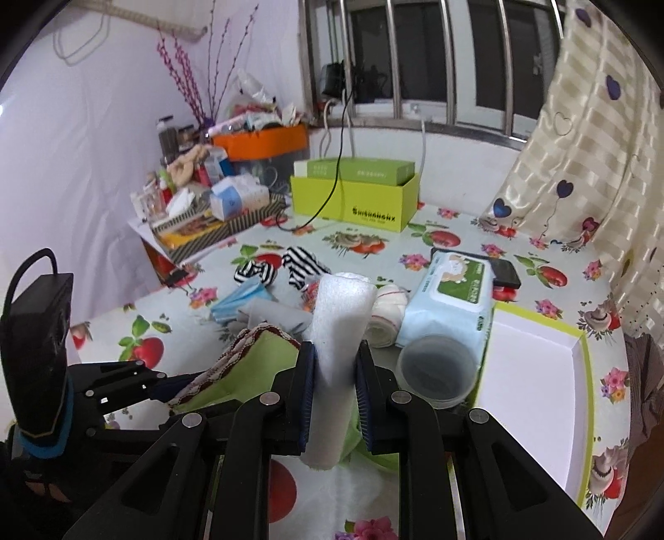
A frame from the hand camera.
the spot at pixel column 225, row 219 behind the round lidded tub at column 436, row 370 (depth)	388 mm
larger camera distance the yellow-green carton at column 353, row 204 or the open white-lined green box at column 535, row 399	the yellow-green carton
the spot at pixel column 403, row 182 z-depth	472 mm
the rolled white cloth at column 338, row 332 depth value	107 mm
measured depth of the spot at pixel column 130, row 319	329 mm
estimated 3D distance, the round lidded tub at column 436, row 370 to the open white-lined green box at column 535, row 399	145 mm
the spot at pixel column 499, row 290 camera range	336 mm
